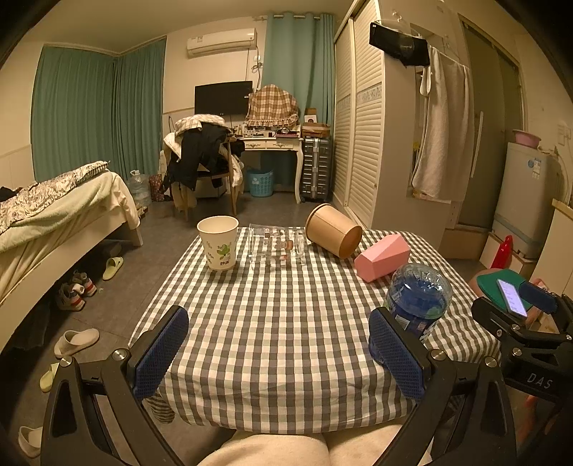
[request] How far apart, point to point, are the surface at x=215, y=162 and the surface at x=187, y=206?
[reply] Around 62cm.
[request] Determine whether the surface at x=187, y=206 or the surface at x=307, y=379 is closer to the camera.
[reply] The surface at x=307, y=379.
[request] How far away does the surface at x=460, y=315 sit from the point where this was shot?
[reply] Around 26cm.
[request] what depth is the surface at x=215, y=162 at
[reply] Around 142cm.
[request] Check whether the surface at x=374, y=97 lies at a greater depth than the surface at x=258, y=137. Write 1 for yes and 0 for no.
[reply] 0
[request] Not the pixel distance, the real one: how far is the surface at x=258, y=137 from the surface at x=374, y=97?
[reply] Around 126cm.
